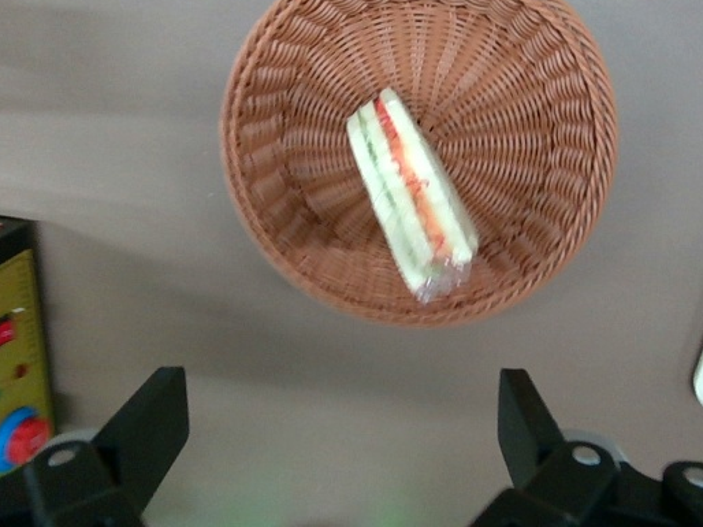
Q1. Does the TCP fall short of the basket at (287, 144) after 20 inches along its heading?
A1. no

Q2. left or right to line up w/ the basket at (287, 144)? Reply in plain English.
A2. Horizontally, the basket at (287, 144) is offset from the gripper to the left.

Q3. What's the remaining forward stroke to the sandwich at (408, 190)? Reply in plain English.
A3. The approach depth from the fingertips to the sandwich at (408, 190) is about 0.210 metres.

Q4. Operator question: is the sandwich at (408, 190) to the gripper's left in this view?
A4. no

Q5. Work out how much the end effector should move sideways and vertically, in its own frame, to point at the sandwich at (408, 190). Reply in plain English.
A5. The alignment correction needed for the sandwich at (408, 190) in the gripper frame is 0.028 metres right and 0.028 metres up.

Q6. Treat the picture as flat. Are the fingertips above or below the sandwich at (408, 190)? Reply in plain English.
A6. The fingertips appear below the sandwich at (408, 190) in the picture.

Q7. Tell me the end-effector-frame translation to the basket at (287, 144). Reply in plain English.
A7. Measured from the fingertips in the gripper frame, the basket at (287, 144) lies 0.069 metres left, 0.056 metres up and 0.295 metres forward.

